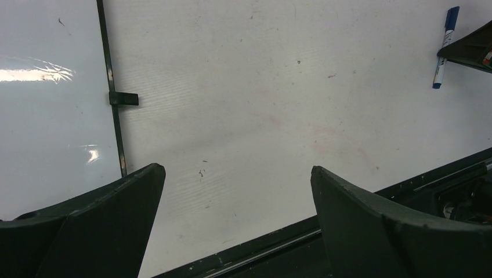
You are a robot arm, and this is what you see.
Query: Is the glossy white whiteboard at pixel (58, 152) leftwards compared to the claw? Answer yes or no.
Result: yes
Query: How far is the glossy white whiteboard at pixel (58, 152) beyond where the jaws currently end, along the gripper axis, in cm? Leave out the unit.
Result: 7.7
